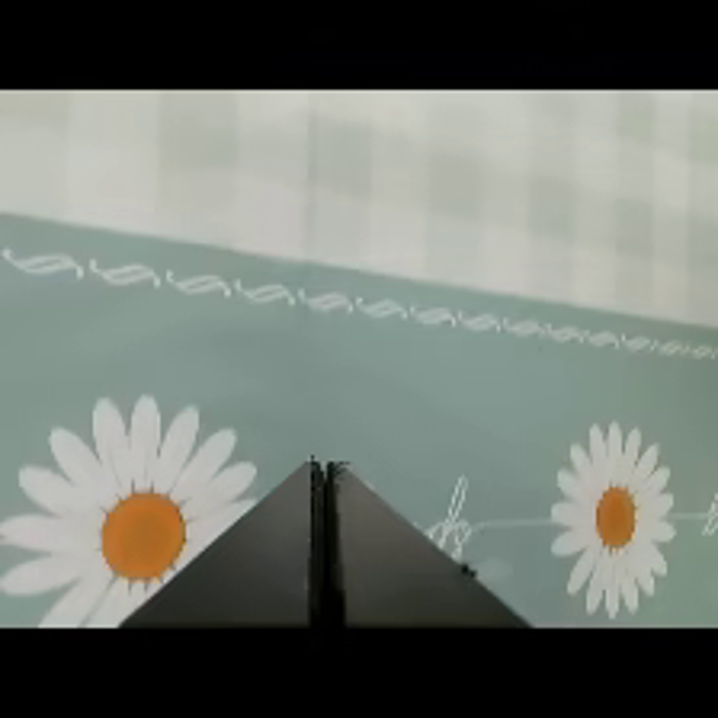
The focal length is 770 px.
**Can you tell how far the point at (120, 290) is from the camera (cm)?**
34.1 centimetres.

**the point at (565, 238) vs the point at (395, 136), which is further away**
The point at (565, 238).

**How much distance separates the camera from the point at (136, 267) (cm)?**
34.5 centimetres.

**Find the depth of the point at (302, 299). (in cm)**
38.8 centimetres.

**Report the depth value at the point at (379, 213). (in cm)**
41.4 centimetres.

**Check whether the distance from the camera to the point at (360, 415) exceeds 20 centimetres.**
Yes.

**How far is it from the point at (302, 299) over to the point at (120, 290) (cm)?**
9.2 centimetres.

